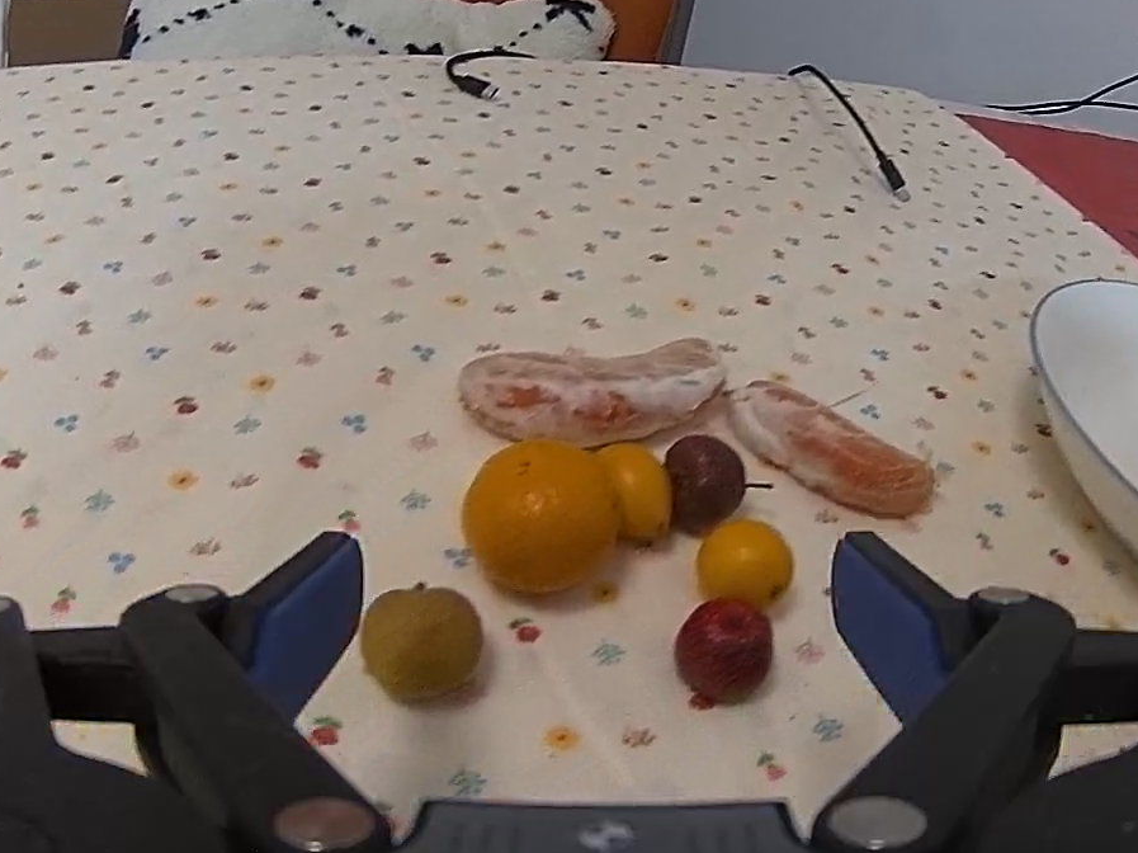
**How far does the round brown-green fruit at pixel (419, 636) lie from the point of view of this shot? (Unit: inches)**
7.6 inches from the camera.

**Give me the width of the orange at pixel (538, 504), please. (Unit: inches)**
Just about 1.5 inches.

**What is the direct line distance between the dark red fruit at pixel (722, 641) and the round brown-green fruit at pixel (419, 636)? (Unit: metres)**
approx 0.069 metres

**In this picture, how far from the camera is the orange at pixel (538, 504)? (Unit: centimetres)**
Close to 21.9 centimetres.

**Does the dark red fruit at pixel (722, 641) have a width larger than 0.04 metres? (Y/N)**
N.

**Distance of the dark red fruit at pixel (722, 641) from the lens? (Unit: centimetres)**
Its depth is about 20.9 centimetres.

